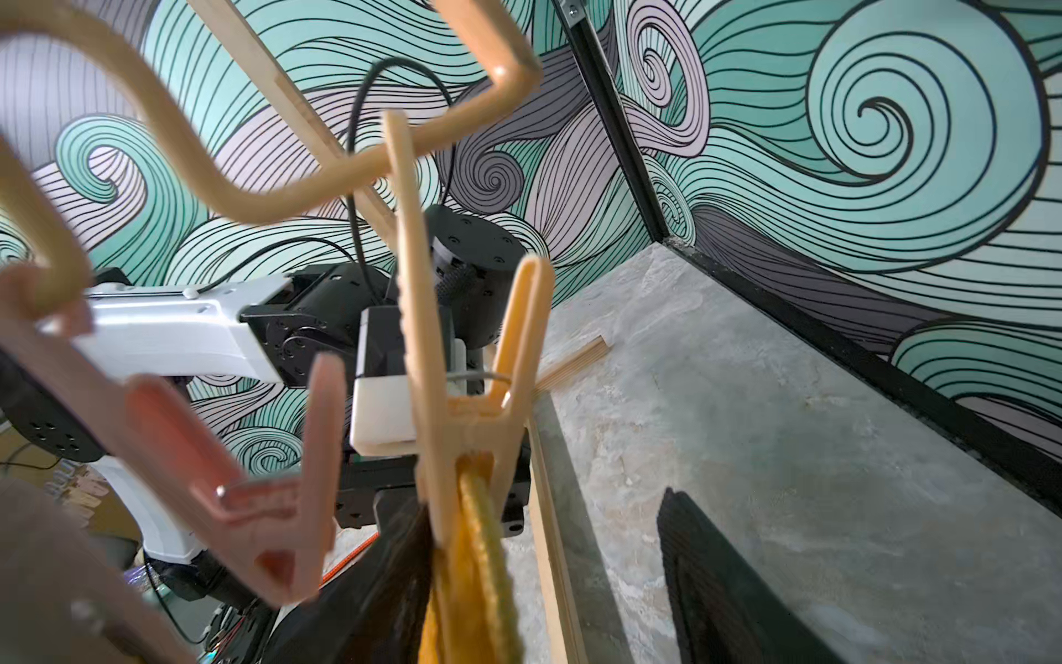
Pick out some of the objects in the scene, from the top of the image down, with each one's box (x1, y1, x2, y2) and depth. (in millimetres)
1. wooden frame: [187, 0, 396, 252]; 312 mm
2. wooden frame: [527, 336, 610, 664]; 284 mm

